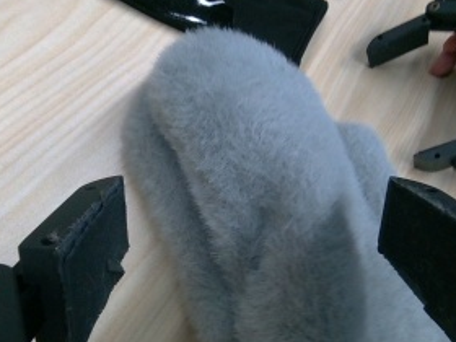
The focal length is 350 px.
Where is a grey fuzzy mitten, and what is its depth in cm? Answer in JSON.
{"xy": [258, 178], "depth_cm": 12.9}
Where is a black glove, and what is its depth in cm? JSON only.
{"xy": [272, 8], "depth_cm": 23.2}
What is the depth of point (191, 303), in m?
0.155
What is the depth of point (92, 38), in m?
0.207
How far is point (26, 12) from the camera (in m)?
0.203
